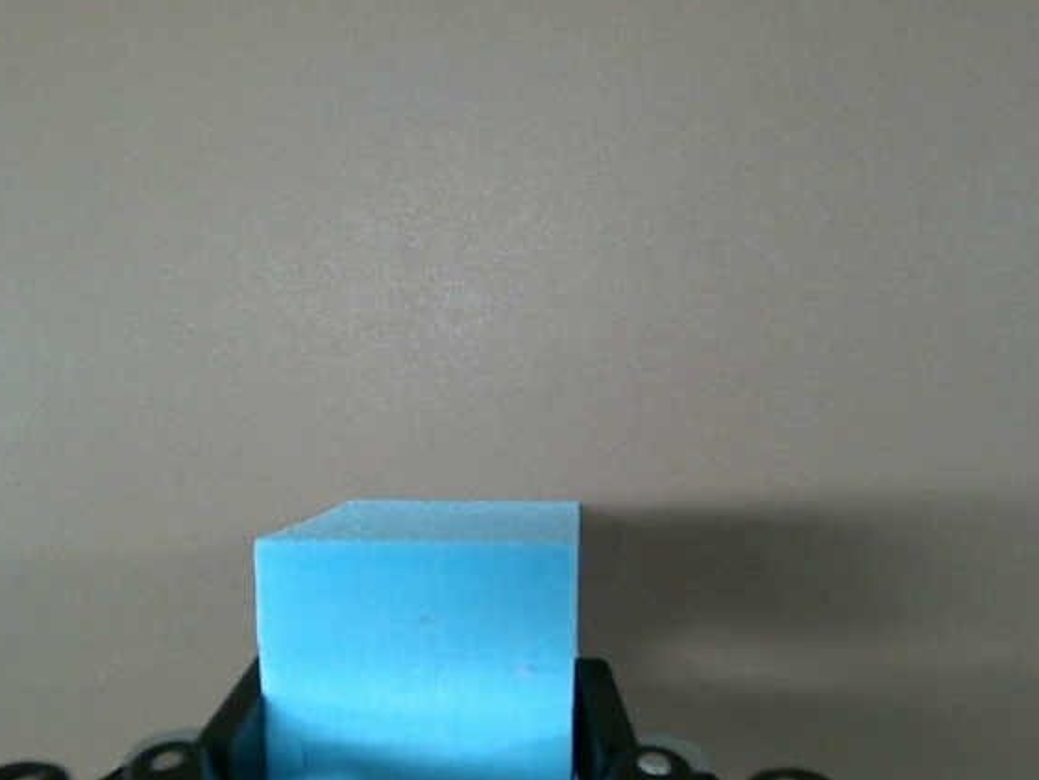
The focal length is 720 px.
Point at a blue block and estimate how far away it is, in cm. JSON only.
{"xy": [418, 620], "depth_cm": 12.2}
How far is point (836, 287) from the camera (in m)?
0.17
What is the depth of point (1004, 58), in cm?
16.7
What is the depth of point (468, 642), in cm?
12.1
